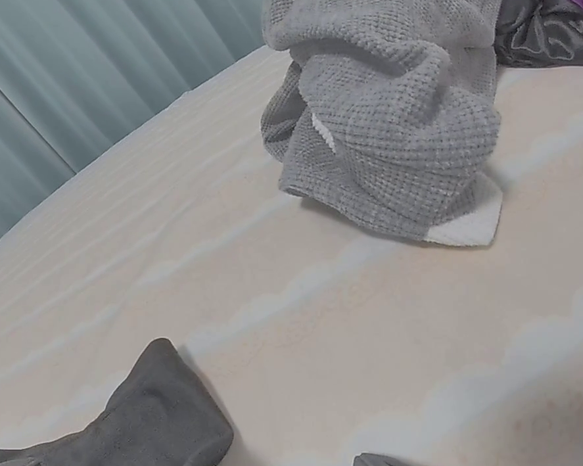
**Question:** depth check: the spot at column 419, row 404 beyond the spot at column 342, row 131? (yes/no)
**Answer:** no

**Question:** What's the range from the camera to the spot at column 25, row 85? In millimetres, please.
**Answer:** roughly 1018 millimetres

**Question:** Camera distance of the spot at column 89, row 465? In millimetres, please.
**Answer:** roughly 103 millimetres

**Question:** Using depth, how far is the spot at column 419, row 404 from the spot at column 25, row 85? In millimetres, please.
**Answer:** roughly 1513 millimetres

